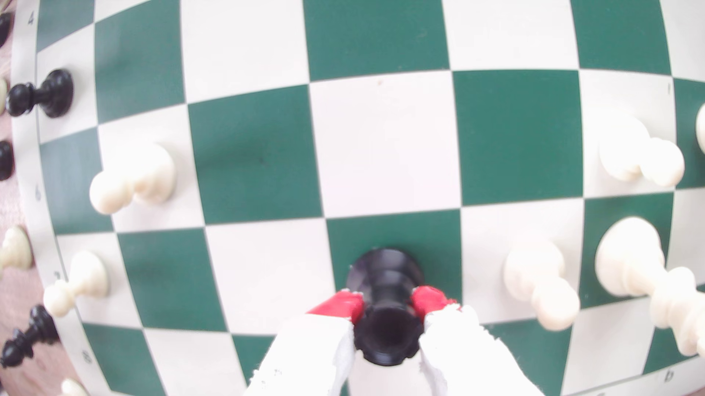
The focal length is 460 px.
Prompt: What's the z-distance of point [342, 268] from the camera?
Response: 12.9 centimeters

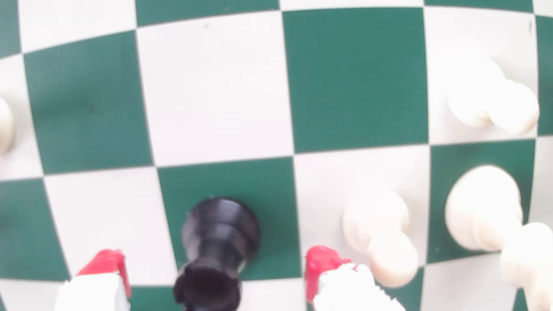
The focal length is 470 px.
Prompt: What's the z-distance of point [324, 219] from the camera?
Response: 12.7 centimeters

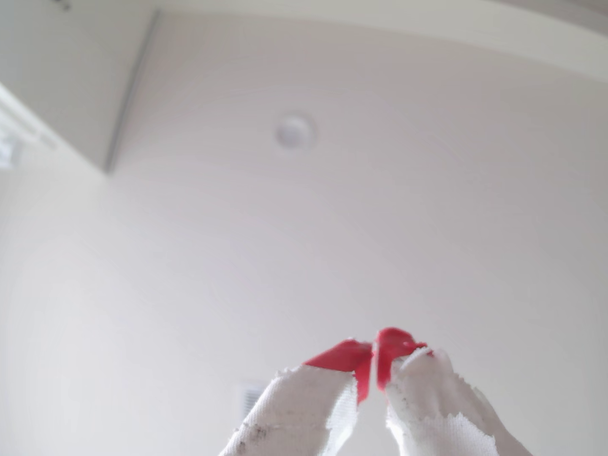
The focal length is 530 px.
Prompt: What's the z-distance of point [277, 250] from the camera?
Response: 75.0 centimeters

